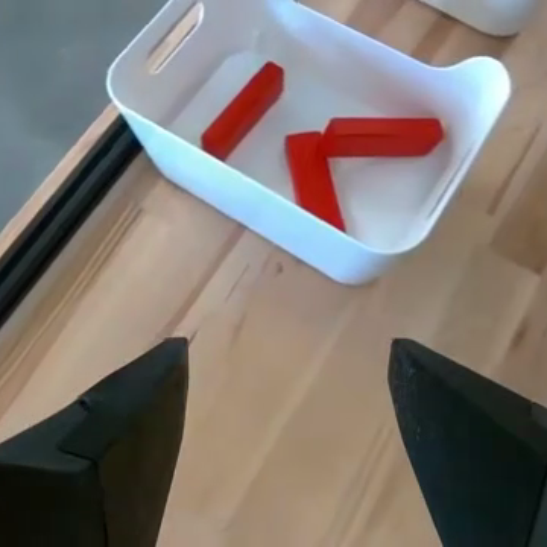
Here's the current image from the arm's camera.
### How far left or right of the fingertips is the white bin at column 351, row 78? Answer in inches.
right: 2.3

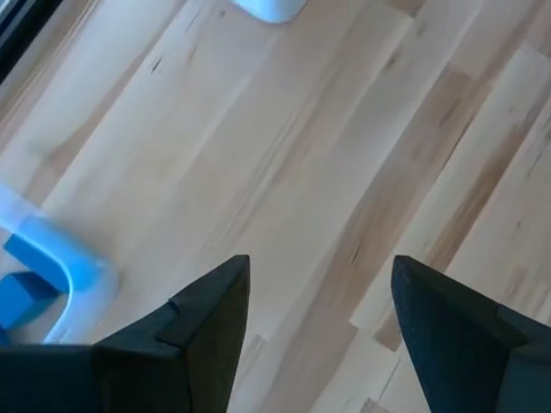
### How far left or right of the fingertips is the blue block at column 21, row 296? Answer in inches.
left: 8.3

